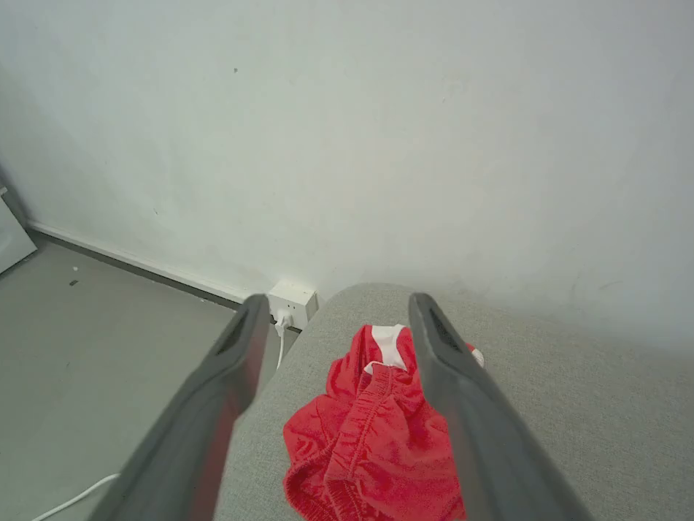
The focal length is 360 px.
Please identify which of point (x=319, y=143) and point (x=6, y=228) is nearest the camera. Tell me briefly.
It looks like point (x=319, y=143) is nearer.
Not the pixel distance, the real one: how far is the garment at pixel (x=369, y=429) from point (x=452, y=47) (centimetres)? Tell me briefly.
~36.6 centimetres
distance camera point (x=216, y=232)
Measure in centimetres. Tell me briefly.
75.8 centimetres from the camera.
How far back from the lens is the garment at pixel (x=369, y=429) (centimetres)? Tell me briefly.
Depth: 23.9 centimetres.
